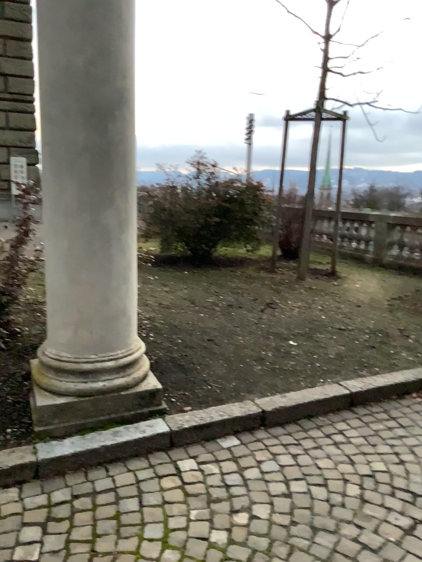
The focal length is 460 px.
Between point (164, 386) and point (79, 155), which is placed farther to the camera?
point (164, 386)

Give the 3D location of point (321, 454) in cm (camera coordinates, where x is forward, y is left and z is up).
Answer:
(258, -61, -100)

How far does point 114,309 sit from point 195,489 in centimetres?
108

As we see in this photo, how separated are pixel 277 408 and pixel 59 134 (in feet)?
6.71

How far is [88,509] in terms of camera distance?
6.92 ft

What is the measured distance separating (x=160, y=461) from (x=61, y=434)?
22.1 inches

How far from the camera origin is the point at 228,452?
8.43 ft

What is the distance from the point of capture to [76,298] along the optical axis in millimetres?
2600

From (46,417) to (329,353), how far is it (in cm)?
226

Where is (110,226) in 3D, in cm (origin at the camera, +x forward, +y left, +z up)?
(260, 56, 27)

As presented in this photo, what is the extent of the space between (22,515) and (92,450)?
478 mm

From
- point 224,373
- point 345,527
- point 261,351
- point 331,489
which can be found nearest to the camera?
point 345,527

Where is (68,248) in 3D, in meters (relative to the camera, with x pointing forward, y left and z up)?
(2.53, 0.77, 0.15)

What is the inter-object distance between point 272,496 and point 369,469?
58 centimetres

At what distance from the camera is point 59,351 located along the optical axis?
2.65 meters

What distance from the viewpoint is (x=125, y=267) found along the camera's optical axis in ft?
8.98

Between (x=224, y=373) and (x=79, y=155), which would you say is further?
(x=224, y=373)

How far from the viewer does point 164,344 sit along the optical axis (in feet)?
12.3

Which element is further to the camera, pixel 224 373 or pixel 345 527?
pixel 224 373

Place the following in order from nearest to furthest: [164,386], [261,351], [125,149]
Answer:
[125,149] < [164,386] < [261,351]

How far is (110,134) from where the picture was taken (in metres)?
2.49

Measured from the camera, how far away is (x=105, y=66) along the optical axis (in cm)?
241

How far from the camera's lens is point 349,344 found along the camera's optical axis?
13.1 feet
